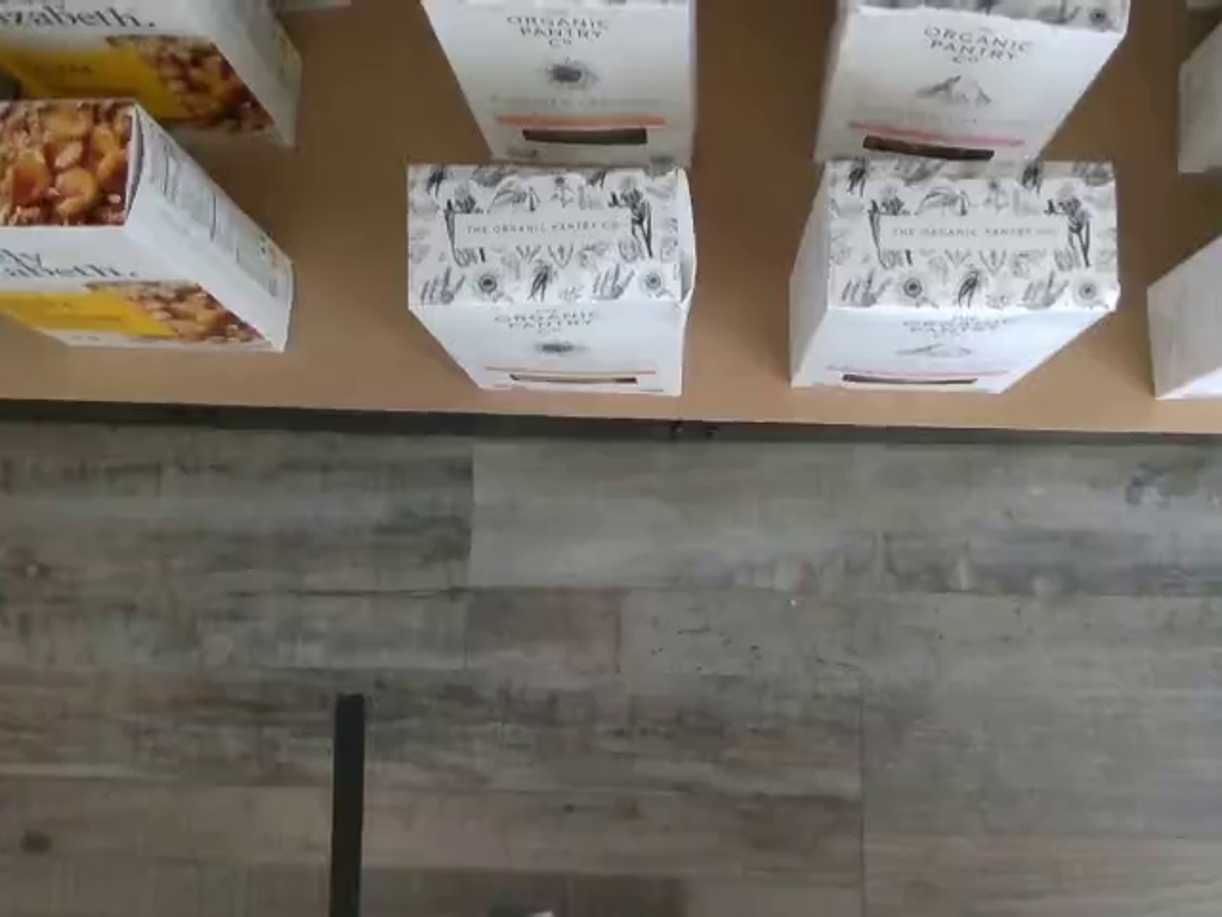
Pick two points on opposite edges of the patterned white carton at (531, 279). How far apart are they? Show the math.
Real span ≈ 12.3 cm
Edge pixels: (410, 278), (694, 282)
Span in pixels = √((694 − 410)² + (282 − 278)²) = 284 px
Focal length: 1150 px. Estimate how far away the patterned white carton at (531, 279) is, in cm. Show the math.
Depth = focal length × real span ÷ span in pixels = 1150 × 12.3 ÷ 284 = 49.8 cm
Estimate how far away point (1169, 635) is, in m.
0.707
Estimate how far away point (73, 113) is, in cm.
49.5
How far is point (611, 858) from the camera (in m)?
0.705
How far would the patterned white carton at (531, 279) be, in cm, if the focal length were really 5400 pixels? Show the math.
Depth = focal length × real span ÷ span in pixels = 5400 × 12.3 ÷ 284 = 233.9 cm
